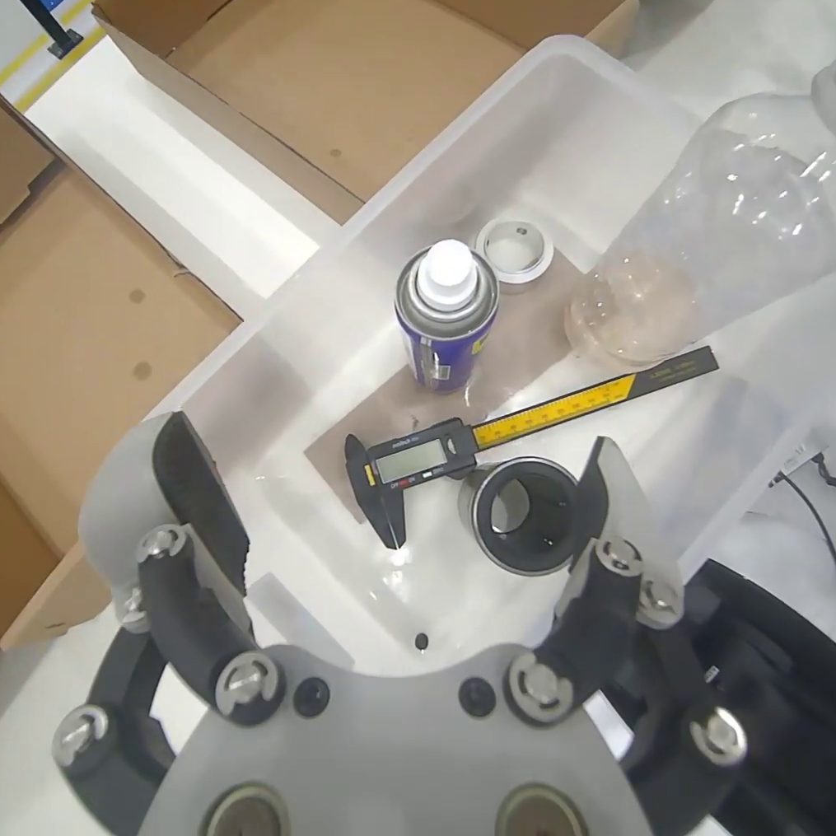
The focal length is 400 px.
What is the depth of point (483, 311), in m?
0.16
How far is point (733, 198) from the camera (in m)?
0.12
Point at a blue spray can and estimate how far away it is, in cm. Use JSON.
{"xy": [443, 329], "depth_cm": 15.9}
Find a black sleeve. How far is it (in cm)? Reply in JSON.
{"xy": [525, 514], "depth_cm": 23.3}
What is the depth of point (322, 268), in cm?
16.8
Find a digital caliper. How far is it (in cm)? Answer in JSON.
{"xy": [451, 456], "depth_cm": 22.9}
